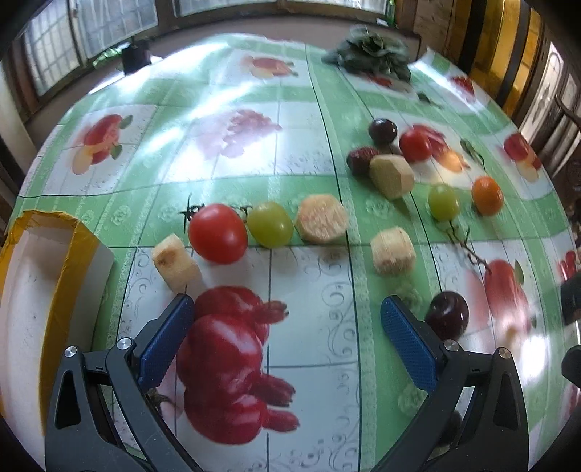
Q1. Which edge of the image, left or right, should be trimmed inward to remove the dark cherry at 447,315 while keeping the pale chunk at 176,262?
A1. right

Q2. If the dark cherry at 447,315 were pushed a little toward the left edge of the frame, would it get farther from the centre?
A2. no

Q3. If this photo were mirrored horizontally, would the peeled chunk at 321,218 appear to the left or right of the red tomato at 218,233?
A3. left

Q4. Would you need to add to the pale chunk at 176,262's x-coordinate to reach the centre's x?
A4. yes

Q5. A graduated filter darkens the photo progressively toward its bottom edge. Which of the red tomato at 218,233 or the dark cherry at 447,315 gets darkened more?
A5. the dark cherry

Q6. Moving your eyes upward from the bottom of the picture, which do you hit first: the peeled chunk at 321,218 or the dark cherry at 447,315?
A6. the dark cherry

